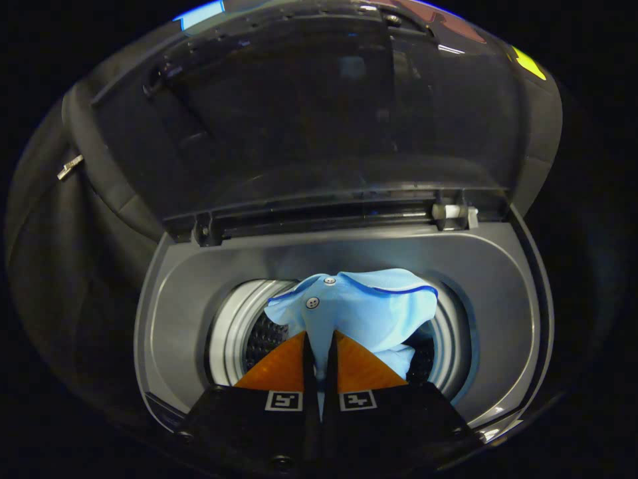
**Give me the range from the camera to the grey top-loading washing machine at pixel (184, 293). Roughly is fine. Reply in plain English.**
Close to 209 mm.

**Depth estimate for the spot at (172, 371), please. Roughly is fine. Reply in plain English.**
The camera is 142 mm from the spot at (172, 371).

**Tell me how much more distant the spot at (298, 271) is than the spot at (265, 137). Roughly is fine. Reply in plain English.**
The spot at (298, 271) sits 98 mm further back.

**Depth of the spot at (302, 251) from the viewer? Roughly is fine. Reply in plain English.**
Close to 200 mm.

**Which is the far one, the spot at (167, 237) or the spot at (449, 221)? Reply in plain English.**
It would be the spot at (167, 237).

**Please tell me the depth of the spot at (361, 87) as seen from the camera. Roughly is fine. Reply in plain English.**
It's roughly 99 mm from the lens.

**Say how far the spot at (265, 137) is from the grey top-loading washing machine at pixel (184, 293). Roughly is fine. Reply in plain English.**
Just about 206 mm.

